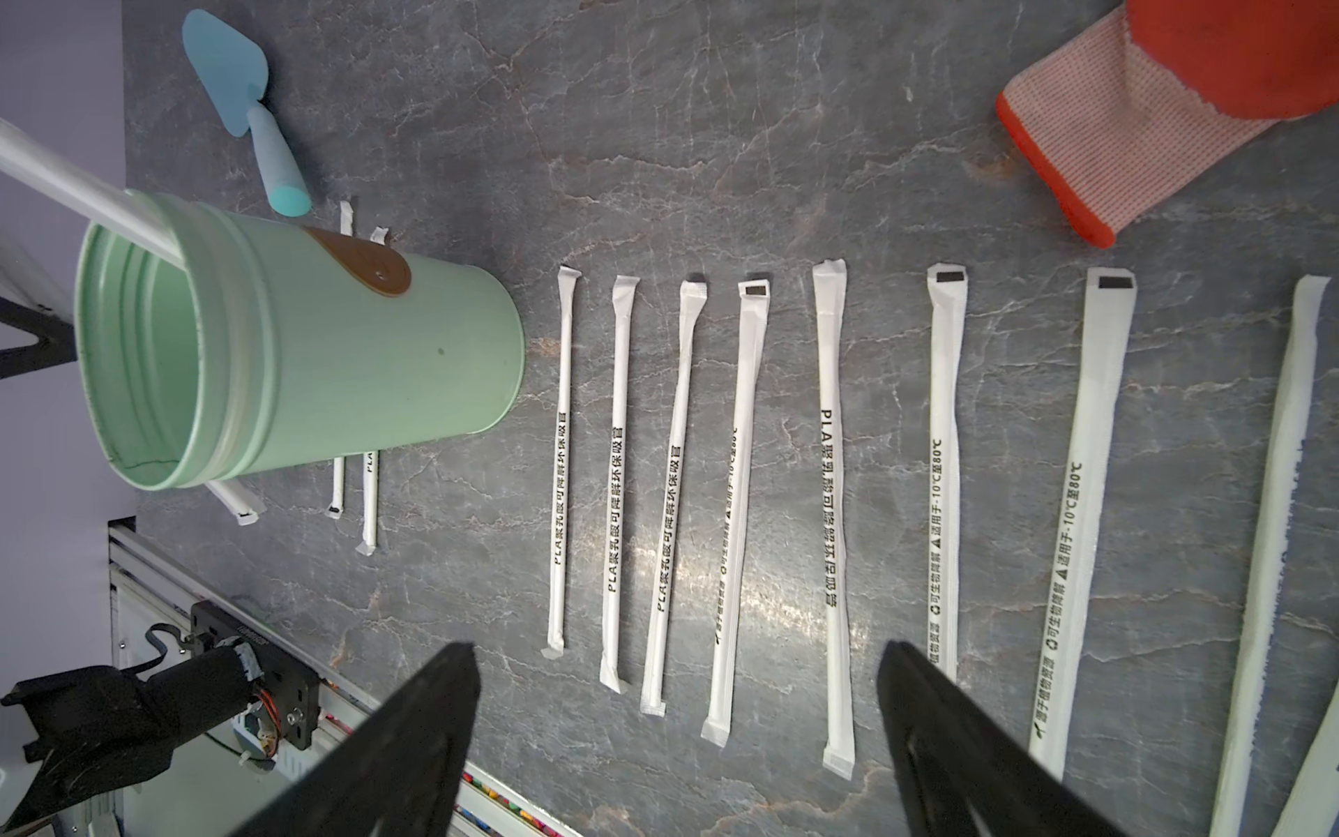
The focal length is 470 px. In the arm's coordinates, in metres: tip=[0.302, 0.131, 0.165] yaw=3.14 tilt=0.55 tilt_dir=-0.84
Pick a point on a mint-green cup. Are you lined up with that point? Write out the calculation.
Mint-green cup: pixel (253, 361)
Where the gripper would land: (792, 497)
Offset right in the image ≈ -0.171 m
Offset up in the image ≈ 0.060 m
Image right, in the arm's axes = (cos(yaw), sin(yaw)) = (cos(3.14), sin(3.14)) = (-1.000, 0.002)
Image up, in the arm's axes = (-sin(yaw), cos(yaw)) = (-0.002, -1.000)
Move = offset right × image right + offset up × image up = -0.171 × (-1.000, 0.002) + 0.060 × (-0.002, -1.000) = (0.171, -0.060) m
Target = tip + move = (0.302, 0.131) + (0.171, -0.060) = (0.473, 0.071) m
Length of the move = √(0.171² + (-0.060)²) = 0.181 m
Lined up (within 0.02 m)? 0.181 ≥ 0.02, so no
